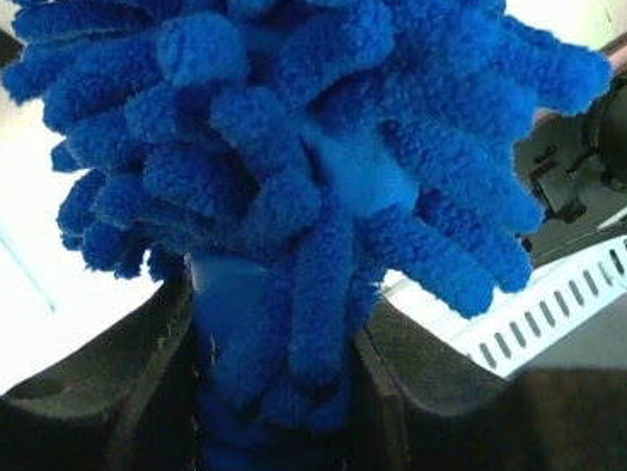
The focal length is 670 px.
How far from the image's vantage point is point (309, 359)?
0.094m

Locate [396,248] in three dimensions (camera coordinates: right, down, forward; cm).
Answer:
(1.1, 0.2, 9.4)

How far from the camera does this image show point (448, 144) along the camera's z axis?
9.0 cm

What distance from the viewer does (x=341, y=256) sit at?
0.093m

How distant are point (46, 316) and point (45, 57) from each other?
0.250m

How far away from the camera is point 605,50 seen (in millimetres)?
393

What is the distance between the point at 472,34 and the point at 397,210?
0.086 ft

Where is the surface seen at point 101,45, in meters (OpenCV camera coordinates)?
(-0.031, -0.028, 0.094)

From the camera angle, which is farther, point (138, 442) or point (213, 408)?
point (213, 408)

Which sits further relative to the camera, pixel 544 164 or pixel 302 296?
pixel 544 164

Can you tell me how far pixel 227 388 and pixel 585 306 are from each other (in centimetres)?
35.9

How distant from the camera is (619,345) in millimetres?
423

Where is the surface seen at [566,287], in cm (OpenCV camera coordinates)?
(14.9, 3.0, 40.6)

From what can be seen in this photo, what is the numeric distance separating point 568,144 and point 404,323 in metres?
0.315

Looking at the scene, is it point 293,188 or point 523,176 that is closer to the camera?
point 293,188

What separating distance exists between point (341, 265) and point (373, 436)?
0.076ft

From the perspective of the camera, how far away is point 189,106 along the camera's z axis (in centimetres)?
8.6

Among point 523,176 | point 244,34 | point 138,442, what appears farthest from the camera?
point 523,176

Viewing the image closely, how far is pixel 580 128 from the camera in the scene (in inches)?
15.11

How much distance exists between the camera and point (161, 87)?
0.281ft

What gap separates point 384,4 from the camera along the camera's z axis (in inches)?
3.15

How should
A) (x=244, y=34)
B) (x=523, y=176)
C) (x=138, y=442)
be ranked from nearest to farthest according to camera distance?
1. (x=138, y=442)
2. (x=244, y=34)
3. (x=523, y=176)

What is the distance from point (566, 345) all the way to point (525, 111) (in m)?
0.360
